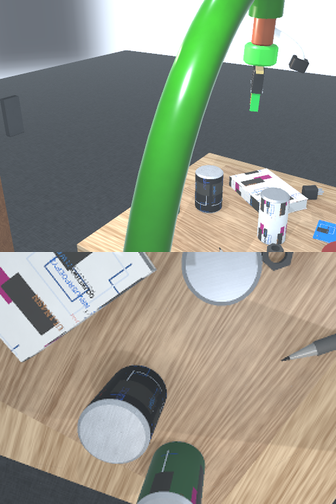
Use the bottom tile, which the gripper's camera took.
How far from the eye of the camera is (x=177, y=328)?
421mm

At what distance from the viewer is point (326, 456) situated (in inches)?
17.82

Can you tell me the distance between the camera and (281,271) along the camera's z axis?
1.237 ft

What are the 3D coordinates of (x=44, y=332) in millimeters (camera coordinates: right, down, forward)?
(-139, -52, 418)

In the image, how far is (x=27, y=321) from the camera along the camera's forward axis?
416 mm

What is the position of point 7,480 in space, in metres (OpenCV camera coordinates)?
(-0.592, 0.384, 1.418)

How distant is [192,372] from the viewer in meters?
0.439

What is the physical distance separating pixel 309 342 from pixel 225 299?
0.174 m

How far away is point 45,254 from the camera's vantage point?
385 mm

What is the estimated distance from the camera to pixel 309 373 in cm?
41.4

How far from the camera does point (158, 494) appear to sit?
0.381 m

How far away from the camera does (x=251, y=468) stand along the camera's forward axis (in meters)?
0.478

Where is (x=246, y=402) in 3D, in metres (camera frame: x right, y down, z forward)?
(0.103, 0.032, 0.442)
